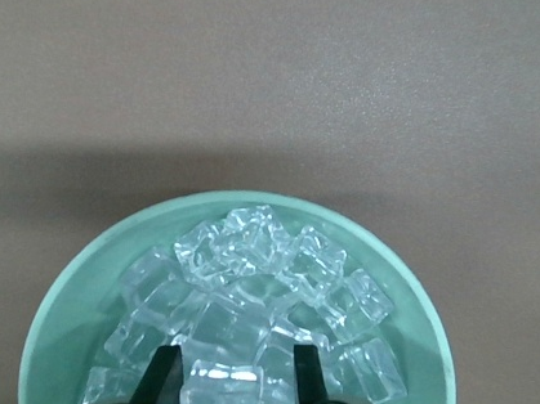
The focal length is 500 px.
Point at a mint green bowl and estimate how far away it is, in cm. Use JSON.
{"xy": [79, 312], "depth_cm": 16.5}
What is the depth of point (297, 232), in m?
0.167
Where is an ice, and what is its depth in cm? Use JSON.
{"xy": [357, 305], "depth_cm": 17.1}
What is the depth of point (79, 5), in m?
0.189
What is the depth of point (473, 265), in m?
0.197
